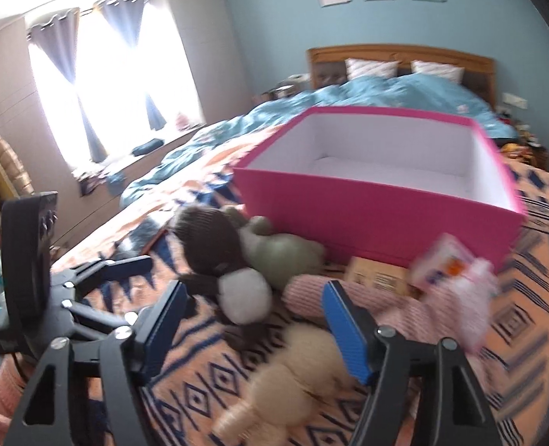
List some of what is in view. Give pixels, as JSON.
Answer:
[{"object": "cream plush", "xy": [301, 368]}]

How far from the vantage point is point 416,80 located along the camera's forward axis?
1.222 meters

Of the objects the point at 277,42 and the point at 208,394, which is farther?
the point at 277,42

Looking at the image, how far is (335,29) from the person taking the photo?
1.620m

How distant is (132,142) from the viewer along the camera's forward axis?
2067mm

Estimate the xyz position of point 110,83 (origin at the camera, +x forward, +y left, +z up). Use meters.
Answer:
(1.624, 1.564, 1.385)

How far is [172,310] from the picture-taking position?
8.6cm

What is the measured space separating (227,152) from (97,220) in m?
1.771

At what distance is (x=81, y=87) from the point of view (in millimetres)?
1397

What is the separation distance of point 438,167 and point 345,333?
37.5cm

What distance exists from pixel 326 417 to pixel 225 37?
10.224ft

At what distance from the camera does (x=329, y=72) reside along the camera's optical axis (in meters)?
1.878

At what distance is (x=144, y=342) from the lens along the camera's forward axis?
0.200ft

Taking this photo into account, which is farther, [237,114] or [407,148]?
[237,114]

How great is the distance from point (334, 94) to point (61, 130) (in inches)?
92.30

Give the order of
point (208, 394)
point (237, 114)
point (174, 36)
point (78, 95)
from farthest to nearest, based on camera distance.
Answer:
point (237, 114) > point (174, 36) > point (78, 95) > point (208, 394)

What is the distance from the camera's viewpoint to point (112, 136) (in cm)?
186.1

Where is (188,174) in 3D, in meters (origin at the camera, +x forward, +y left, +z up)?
(0.610, 0.231, 0.134)
